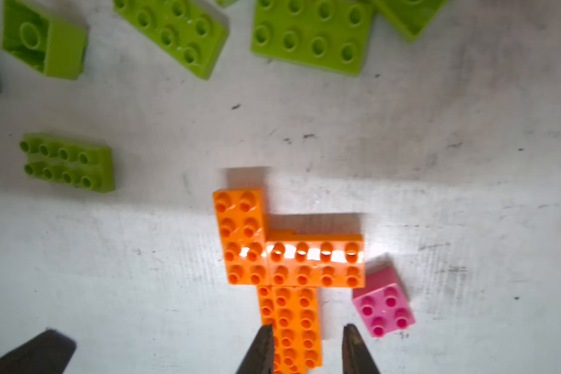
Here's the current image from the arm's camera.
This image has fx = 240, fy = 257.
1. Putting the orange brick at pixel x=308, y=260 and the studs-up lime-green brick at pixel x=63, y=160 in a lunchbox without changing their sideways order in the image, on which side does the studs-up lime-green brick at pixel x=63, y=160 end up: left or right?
left
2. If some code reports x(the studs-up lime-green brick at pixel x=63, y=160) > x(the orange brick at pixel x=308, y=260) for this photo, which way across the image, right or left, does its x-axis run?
left
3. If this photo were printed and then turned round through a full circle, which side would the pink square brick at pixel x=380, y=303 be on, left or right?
right
